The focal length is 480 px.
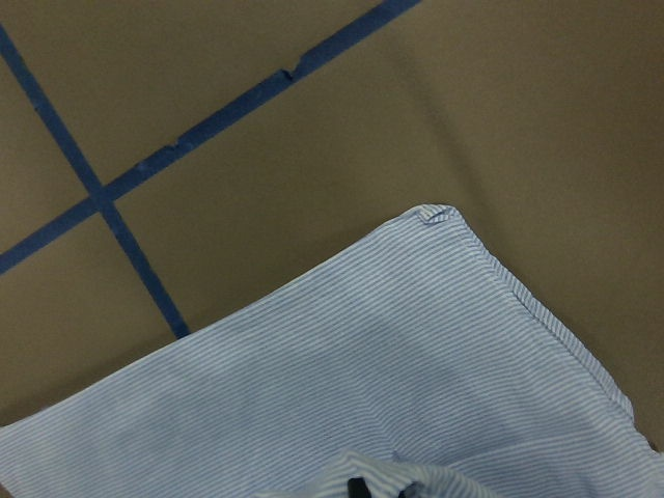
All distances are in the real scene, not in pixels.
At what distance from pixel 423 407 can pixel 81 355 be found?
0.670 feet

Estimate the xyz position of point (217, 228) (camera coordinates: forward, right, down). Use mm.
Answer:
(264, -64, -10)

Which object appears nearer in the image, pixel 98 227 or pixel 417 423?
pixel 417 423

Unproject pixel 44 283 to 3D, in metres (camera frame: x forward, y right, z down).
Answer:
(0.285, -0.172, 0.022)

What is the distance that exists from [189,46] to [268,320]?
150 mm

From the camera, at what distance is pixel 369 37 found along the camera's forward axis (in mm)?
238

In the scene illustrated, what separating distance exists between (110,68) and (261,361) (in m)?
0.178

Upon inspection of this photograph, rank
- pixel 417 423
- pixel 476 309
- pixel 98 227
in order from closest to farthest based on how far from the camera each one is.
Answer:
pixel 476 309 < pixel 417 423 < pixel 98 227

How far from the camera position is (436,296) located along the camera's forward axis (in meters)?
0.236

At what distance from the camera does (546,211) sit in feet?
0.774

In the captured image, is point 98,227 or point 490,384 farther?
point 98,227

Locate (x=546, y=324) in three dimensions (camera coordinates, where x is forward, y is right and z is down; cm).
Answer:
(23.7, 10.5, 3.8)

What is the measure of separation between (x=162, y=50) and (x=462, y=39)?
15.4 centimetres

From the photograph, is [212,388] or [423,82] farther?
[212,388]

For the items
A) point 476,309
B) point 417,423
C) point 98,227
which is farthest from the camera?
point 98,227

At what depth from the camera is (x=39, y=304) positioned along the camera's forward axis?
0.288m

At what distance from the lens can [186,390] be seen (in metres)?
0.271

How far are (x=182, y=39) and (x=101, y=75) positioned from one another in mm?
50

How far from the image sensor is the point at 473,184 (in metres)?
0.240

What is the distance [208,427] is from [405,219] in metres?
0.162

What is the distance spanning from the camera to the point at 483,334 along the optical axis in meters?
0.235

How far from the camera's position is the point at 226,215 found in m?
0.262

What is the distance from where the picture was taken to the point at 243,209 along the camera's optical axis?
260 millimetres
